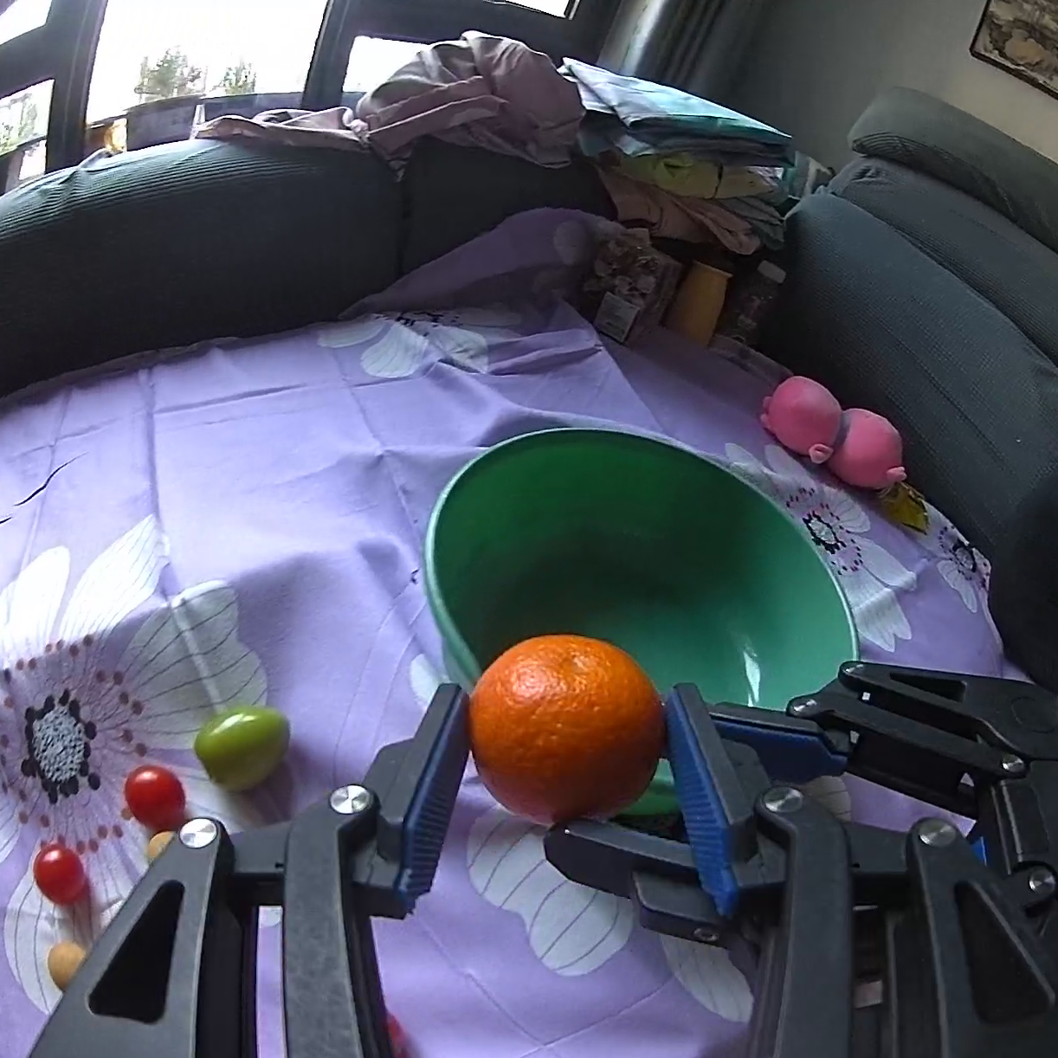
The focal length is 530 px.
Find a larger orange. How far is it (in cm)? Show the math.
Position in the image: (564, 712)
Edge pixels: (471, 739), (662, 715)
Apparent span = √((662 − 471)² + (739 − 715)²) = 193 px
Physical span ≈ 4.1 cm
Distance from the camera = focal length × physical span ÷ apparent span = 530 × 4.1 ÷ 193 = 11.3 cm
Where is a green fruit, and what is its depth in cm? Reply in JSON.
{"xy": [242, 744], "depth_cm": 17.1}
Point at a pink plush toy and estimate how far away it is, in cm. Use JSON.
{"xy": [805, 416], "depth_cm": 51.3}
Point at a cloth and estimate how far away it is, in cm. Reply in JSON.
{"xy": [517, 123], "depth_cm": 43.7}
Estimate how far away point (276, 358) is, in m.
0.386
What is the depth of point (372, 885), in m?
0.062
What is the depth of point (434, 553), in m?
0.197
